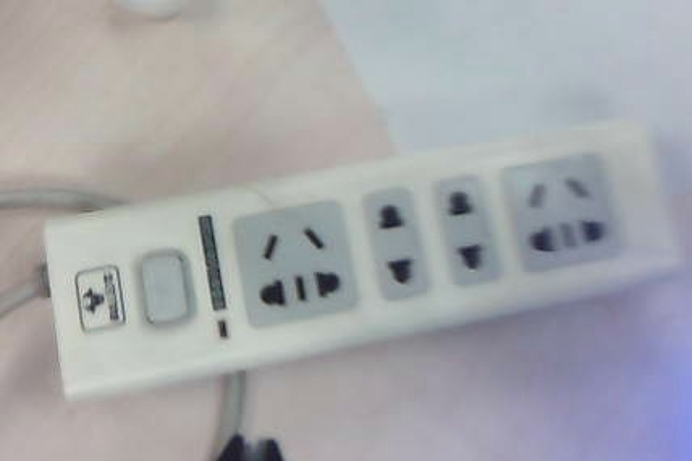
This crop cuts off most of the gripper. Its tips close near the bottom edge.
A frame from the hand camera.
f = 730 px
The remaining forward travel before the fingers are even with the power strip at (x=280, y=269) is 115 millimeters.
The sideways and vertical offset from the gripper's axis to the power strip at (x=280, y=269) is 5 millimeters to the left and 60 millimeters down.
